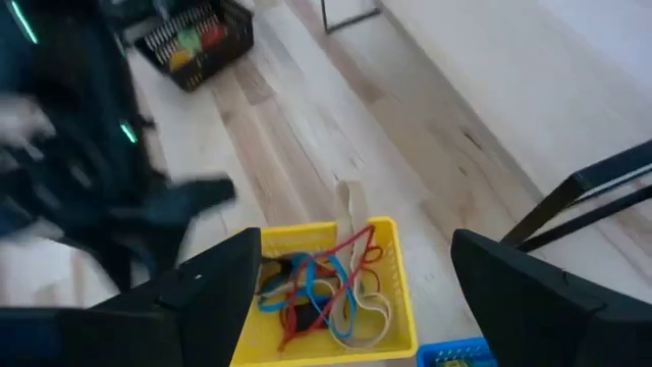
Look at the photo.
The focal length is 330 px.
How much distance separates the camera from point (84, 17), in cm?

~20.3 centimetres.

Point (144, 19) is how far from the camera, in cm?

~57.5 centimetres.

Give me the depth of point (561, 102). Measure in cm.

~22.4 centimetres.

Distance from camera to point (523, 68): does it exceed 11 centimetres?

Yes.

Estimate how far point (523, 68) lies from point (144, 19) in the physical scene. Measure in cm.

~60.7 centimetres.

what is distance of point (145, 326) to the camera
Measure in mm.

~50 millimetres.

